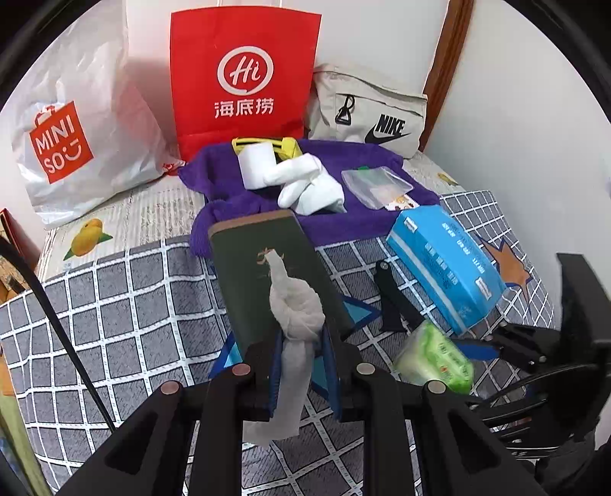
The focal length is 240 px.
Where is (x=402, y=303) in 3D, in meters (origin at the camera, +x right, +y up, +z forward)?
(0.112, -0.042, 0.241)

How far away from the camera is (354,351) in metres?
0.089

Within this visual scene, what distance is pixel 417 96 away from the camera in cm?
40.7

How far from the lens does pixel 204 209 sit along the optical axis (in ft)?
0.725

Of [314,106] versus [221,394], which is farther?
[314,106]

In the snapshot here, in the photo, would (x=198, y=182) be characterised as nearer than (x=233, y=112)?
Yes

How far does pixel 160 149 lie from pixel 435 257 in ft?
1.368

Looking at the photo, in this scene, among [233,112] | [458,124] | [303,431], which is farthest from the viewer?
[458,124]

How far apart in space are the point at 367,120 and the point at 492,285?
0.369 m

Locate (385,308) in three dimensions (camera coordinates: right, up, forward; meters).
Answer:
(0.089, -0.046, 0.235)

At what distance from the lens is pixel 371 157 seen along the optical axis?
1.337 feet

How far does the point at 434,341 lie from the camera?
0.159 meters

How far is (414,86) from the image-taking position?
0.523 metres

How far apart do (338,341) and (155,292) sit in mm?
181

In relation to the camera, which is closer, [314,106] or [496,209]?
[314,106]

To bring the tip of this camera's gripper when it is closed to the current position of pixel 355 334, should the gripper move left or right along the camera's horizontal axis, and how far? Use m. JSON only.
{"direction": "right", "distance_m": 0.051}

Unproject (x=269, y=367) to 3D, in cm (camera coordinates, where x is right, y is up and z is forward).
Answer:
(-1.2, -3.8, 8.2)

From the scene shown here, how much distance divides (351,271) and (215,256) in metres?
0.149

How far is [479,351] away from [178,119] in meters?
0.482

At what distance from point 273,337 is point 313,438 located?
11.7cm

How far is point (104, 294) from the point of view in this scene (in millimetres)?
172

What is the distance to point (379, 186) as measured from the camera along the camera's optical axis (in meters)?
0.349

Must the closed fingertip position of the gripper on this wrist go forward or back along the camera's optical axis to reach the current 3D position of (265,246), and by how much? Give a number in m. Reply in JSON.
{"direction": "forward", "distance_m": 0.048}

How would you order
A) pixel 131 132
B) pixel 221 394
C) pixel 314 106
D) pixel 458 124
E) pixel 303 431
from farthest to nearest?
pixel 458 124, pixel 314 106, pixel 131 132, pixel 303 431, pixel 221 394

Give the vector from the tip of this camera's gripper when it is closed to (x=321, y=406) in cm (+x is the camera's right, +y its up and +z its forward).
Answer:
(1.6, -8.0, 3.5)

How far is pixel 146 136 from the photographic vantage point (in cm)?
24.6

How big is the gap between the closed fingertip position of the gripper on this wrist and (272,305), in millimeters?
30
